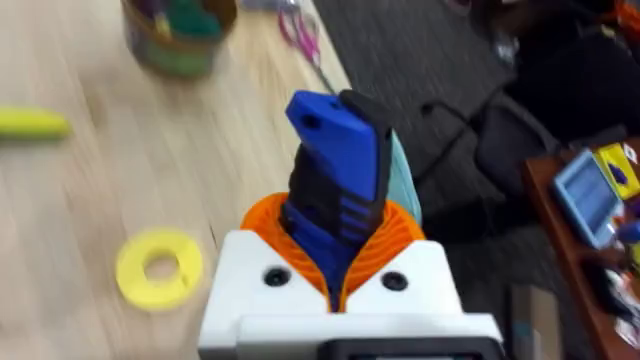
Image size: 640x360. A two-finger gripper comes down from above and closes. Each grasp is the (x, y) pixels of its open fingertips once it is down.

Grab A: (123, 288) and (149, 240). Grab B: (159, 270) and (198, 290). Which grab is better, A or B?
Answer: B

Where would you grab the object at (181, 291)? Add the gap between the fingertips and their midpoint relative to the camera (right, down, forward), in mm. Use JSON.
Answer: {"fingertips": [[109, 258], [163, 268]], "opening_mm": 57, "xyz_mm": [-211, 101, 410]}

